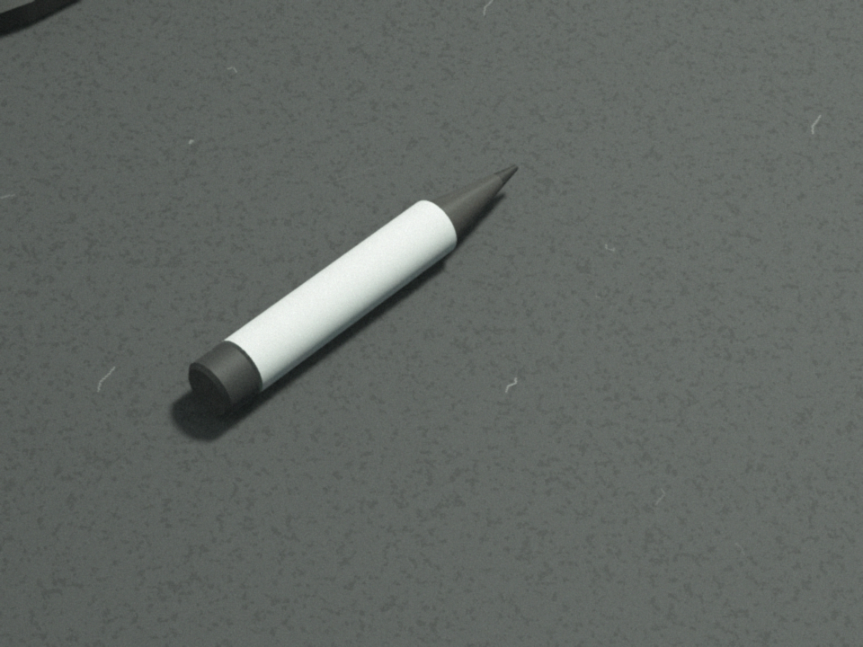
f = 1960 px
The camera sees the point at (327,340) at a depth of 42.4 cm.
By my estimate, the marker at (337,296) is 42.3 cm from the camera.
The point at (358,71) has a depth from the camera of 48.7 cm.
The point at (408,228) has a depth from the camera of 43.6 cm.
By my estimate, the point at (602,92) is 49.0 cm from the camera.
